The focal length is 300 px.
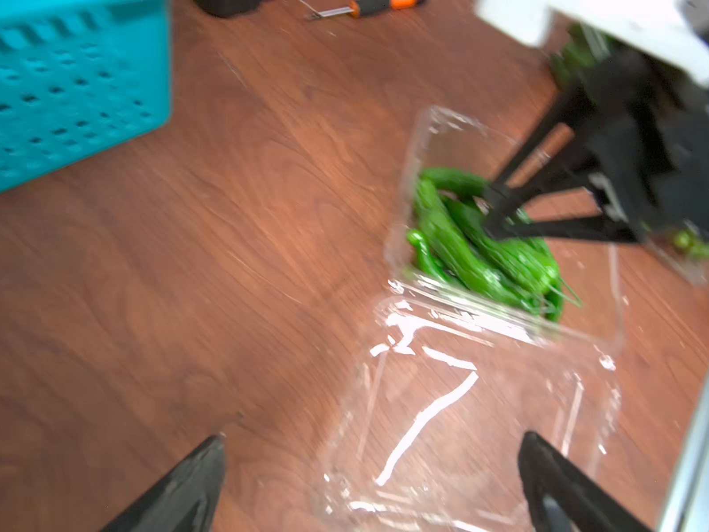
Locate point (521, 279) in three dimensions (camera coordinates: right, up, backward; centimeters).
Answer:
(11.6, -0.9, -19.8)

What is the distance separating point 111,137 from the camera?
19.3cm

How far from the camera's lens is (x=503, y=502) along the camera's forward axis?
0.623 feet

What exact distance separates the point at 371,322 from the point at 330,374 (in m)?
0.042

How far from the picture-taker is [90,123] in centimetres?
17.4

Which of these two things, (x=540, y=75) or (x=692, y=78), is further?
(x=540, y=75)

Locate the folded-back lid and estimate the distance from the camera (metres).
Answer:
[461, 405], 0.203 metres

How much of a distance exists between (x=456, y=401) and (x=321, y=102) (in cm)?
24.6

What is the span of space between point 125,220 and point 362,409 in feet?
0.615

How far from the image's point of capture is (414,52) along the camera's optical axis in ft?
0.982

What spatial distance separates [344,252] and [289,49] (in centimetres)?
18.1

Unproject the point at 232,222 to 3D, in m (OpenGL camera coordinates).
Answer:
(-0.083, 0.027, -0.212)

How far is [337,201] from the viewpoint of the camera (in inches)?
9.15

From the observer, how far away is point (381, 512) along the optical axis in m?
0.176

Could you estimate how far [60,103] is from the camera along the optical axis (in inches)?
6.08

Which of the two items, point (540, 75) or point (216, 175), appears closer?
point (216, 175)

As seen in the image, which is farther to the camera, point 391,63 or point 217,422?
point 391,63

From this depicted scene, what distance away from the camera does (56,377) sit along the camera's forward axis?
6.64 inches
